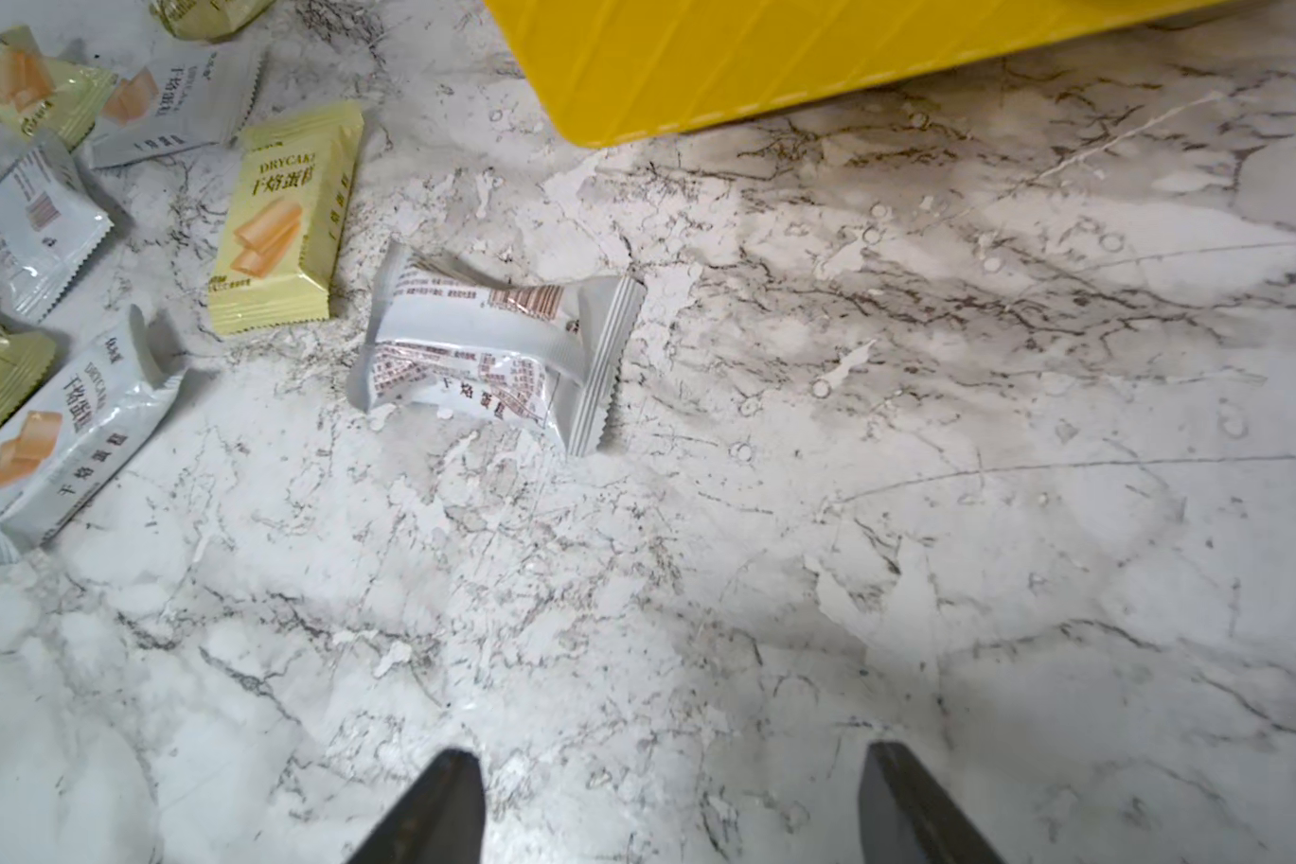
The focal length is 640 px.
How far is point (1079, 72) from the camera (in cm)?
19.0
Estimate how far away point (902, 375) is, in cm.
17.4
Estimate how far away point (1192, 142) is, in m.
0.173
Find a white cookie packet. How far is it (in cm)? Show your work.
Position in the image: (178, 105)
Opposite edges: (99, 116), (258, 81)
Size in the image = √((258 - 99)² + (116 - 81)²) = 163 px
Actual size ≈ 7.8 cm
Distance = focal length × actual size / size in the image = 640 × 7.8 / 163 = 30.6 cm
